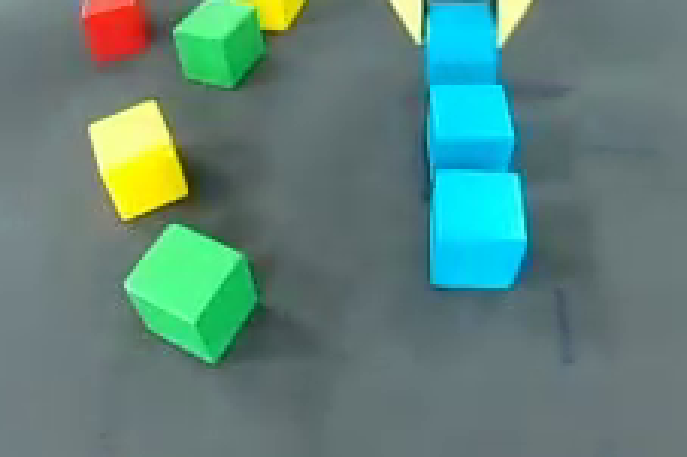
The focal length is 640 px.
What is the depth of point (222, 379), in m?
0.21
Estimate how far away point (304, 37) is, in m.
0.31
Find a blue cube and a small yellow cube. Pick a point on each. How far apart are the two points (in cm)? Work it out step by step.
Blue cube: at (473, 207), depth: about 21.1 cm
Small yellow cube: at (131, 140), depth: about 23.0 cm
Offset across the image: about 13.0 cm
Depth offset = 23.0 - 21.1 = 1.9 cm
Distance = sqrt(offset across the image^2 + depth offset^2) = sqrt(13.0^2 + 1.9^2) = 13.1 cm
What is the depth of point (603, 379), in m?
0.21
